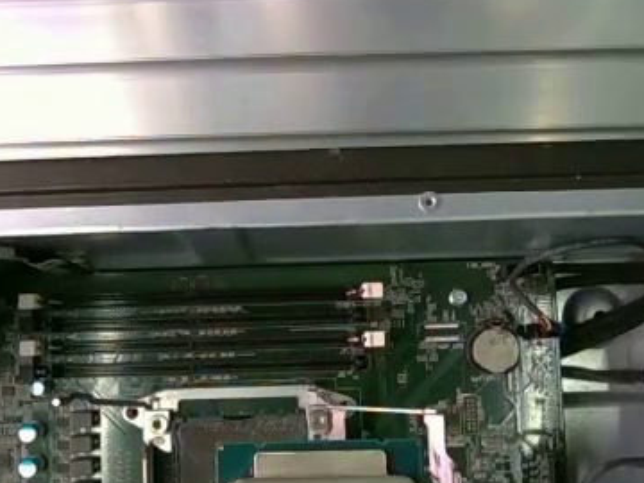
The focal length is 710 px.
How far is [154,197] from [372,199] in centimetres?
5.3

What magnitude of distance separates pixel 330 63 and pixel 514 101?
89 mm

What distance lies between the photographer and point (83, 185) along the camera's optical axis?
169 millimetres

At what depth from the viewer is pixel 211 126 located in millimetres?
336

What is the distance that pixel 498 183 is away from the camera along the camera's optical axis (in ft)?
0.573

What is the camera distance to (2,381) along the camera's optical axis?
30.5cm

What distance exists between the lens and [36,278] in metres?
0.311

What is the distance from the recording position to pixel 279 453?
164mm

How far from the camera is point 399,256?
314 mm

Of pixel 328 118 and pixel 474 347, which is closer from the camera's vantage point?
pixel 474 347

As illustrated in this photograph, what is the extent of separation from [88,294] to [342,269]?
11.5 centimetres

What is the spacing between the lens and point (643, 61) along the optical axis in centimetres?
34.8

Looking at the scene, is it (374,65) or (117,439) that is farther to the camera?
(374,65)

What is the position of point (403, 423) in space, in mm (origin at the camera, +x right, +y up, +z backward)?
(36, -80, -309)

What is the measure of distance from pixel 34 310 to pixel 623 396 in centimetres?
26.8

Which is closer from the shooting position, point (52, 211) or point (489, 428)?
point (52, 211)

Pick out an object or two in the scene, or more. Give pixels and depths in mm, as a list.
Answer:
- socket (247, 424): 304 mm

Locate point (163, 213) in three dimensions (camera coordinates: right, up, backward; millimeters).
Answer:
(-38, 7, -170)
